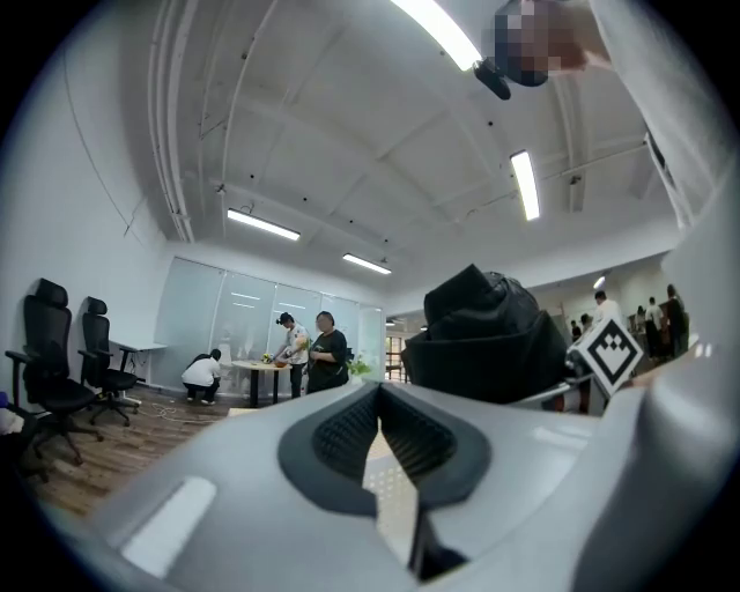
Between pixel (348, 261) and pixel (328, 154), the greater distance from the camera belongs to pixel (348, 261).
A straight line from pixel (324, 179) to pixel (360, 182) would be 0.59 m long.
From where the picture was taken, pixel (324, 179) is about 2.51 m away.
distance from pixel (330, 246) to pixel (348, 261) is roughly 0.65 m
The camera is separated from pixel (360, 182) by 2.60 m.
The camera is separated from pixel (239, 286) by 2.88 m.
